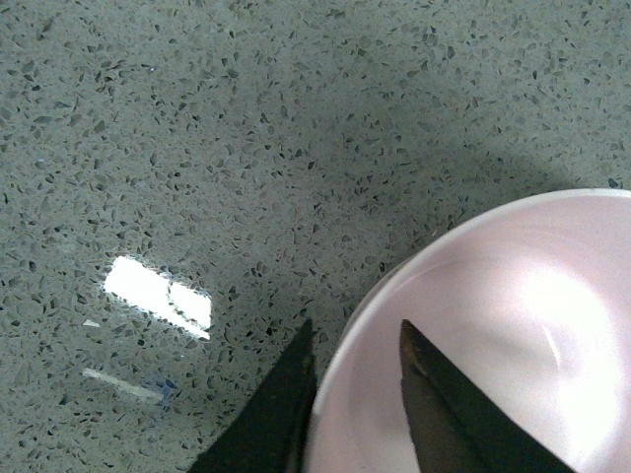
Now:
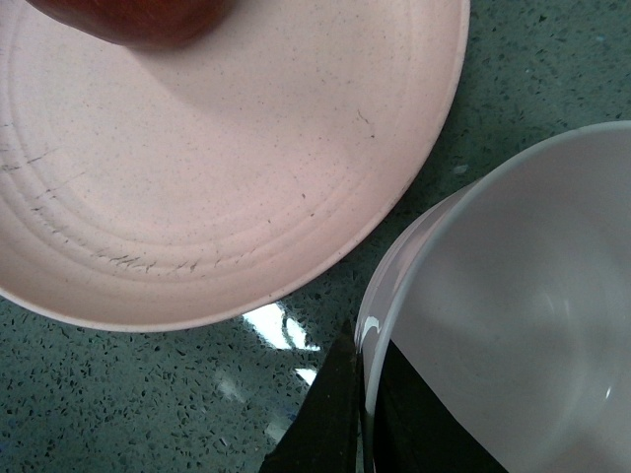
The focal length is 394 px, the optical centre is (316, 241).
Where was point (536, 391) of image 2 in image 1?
[80, 252]
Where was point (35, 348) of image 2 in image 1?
out of view
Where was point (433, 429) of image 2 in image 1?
on the gripper
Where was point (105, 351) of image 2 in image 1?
out of view
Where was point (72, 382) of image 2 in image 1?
out of view
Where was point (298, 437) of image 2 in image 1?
on the gripper
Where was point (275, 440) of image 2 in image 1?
on the gripper
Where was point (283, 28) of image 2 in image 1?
out of view
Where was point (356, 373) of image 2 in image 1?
on the gripper
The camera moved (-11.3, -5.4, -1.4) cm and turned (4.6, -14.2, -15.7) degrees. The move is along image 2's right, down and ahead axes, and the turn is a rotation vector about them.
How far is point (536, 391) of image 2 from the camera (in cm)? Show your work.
In image 1: (80, 252)
Lens distortion: small
Corrected for the turn = (80, 252) rotated by (-4.6, 14.2, 15.7) degrees = (198, 235)
Disparity in x = 198 - 536 = -338 px
Pixels from centre = 198 - 316 = -118 px
Depth = (focal length · move right - pixels from centre · move ahead) / disparity = (394 · (-11.3) - (-118) · (-1.4)) / (-338) = (-4452.2 - 165.2) / (-338) = -4617.4 / (-338) = 13.7 cm
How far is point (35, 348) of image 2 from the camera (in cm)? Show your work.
In image 1: out of view, so can't triangulate
Depth by eye ≈ 17.8 cm
